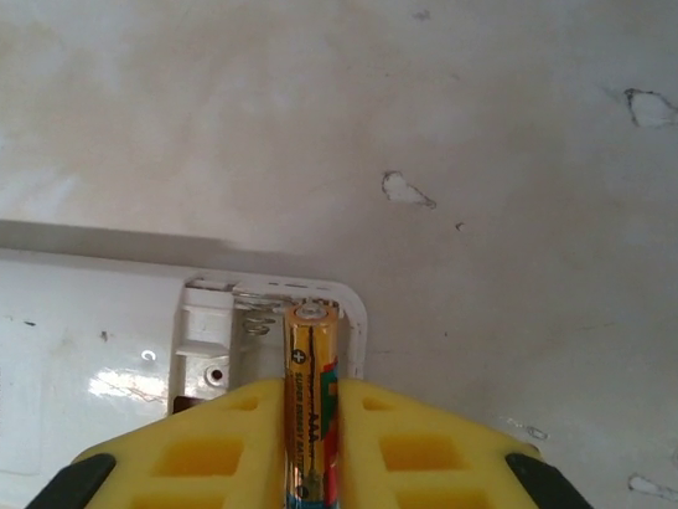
If the gripper's shell got scuffed by the remote at (50, 344), which side, left or right in the camera's view, would the scuff least likely be on?
A. left
B. right
-> B. right
Suppose two copies of the remote at (50, 344) slid sideways at the same speed in opposite directions. Which way, right or left, is the one that exits the photo last going?
A. left
B. right
-> B. right
